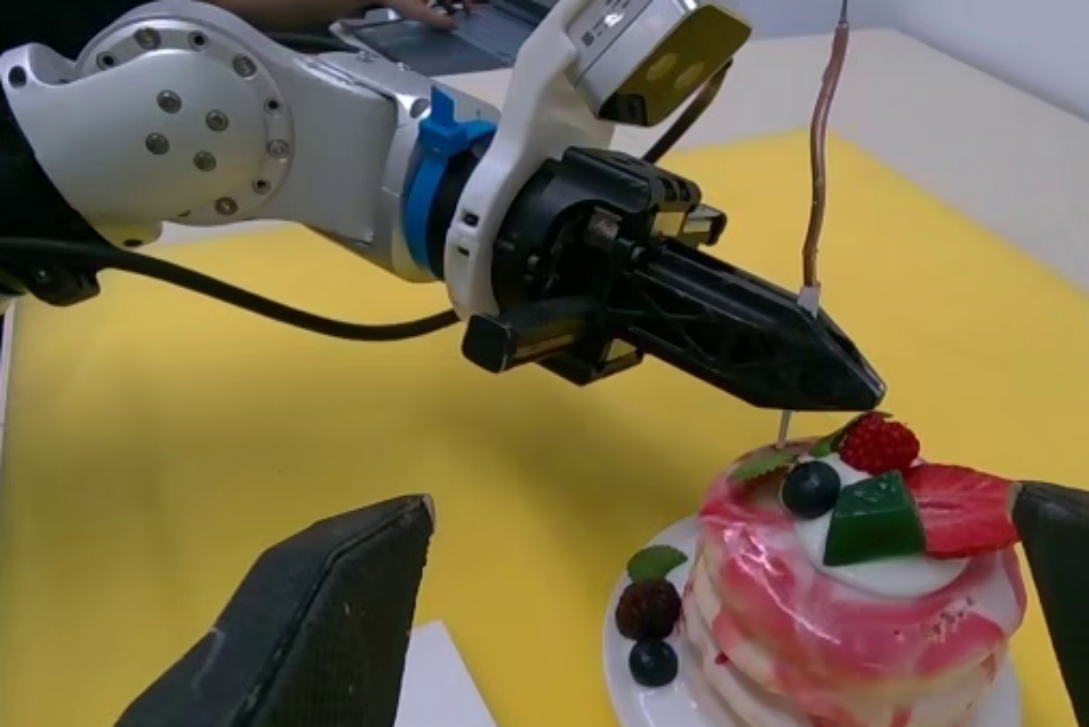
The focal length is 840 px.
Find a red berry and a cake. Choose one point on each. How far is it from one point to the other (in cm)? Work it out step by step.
Red berry: pixel (879, 442), depth ≈ 21.2 cm
Cake: pixel (856, 592), depth ≈ 19.4 cm
Gap in the image plane ≈ 3.6 cm
Depth gap = 21.2 − 19.4 = 1.8 cm
Straight-line distance = √(gap in the image plane² + depth gap²) = √(3.6² + 1.8²) = 4.0 cm
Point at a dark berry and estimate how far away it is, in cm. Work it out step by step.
Position in the image: (813, 483)
Edges: (783, 490), (839, 490)
Apparent size = 839 − 783 = 56 px
True size ≈ 1.4 cm
Distance = focal length × true size / apparent size = 840 × 1.4 / 56 = 21.0 cm
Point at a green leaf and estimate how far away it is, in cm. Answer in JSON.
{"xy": [657, 560], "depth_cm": 26.9}
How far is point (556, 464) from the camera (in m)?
0.319
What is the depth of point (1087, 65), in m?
0.708
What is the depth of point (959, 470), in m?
0.211
